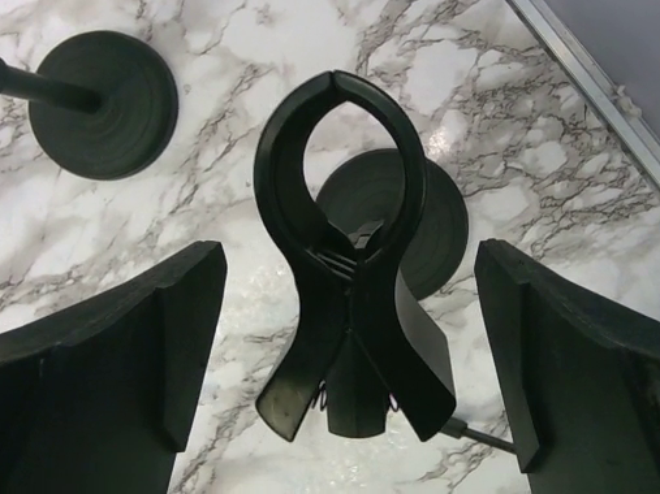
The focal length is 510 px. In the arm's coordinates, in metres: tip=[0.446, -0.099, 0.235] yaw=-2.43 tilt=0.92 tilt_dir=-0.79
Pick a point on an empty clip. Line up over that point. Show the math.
Empty clip: at (348, 325)
Spot straight below the gripper: (349, 252)
Gap right in the image ≈ 0.001 m
Gap up in the image ≈ -0.018 m
Image right, in the arm's axes = (cos(yaw), sin(yaw)) = (cos(-2.43), sin(-2.43)) = (-0.757, -0.653)
Image up, in the arm's axes = (-sin(yaw), cos(yaw)) = (0.653, -0.757)
Move = gap right * image right + gap up * image up = 0.001 * (-0.757, -0.653) + (-0.018) * (0.653, -0.757) = (-0.013, 0.013) m
Target = tip + move = (0.446, -0.099) + (-0.013, 0.013) = (0.433, -0.086) m
Distance to move = sqrt((-0.013)^2 + 0.013^2) = 0.018 m
Already lined up (within 0.02 m)? 0.018 < 0.02, so yes
